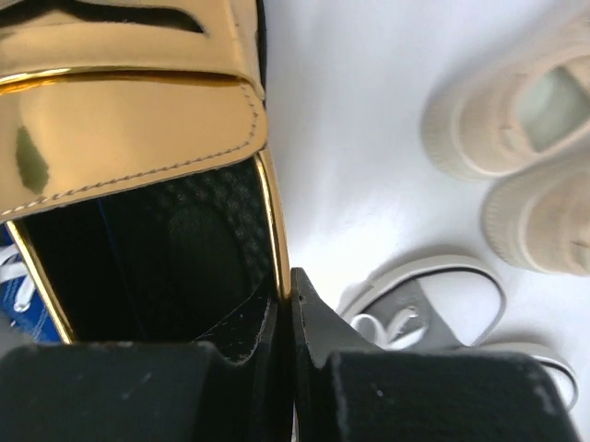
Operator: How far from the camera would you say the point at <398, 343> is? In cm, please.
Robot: 27 cm.
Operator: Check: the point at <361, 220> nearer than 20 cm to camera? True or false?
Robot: False.
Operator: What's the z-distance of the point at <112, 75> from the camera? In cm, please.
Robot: 8 cm.
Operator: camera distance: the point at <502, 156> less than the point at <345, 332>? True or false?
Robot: False.
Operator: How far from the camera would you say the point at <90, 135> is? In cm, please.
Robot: 8 cm.
